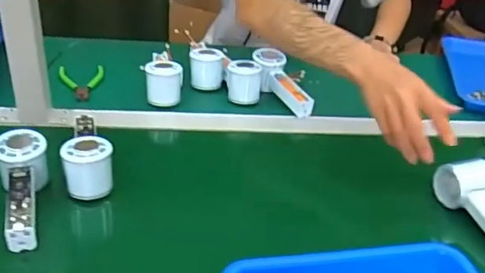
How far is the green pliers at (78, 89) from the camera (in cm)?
82.2
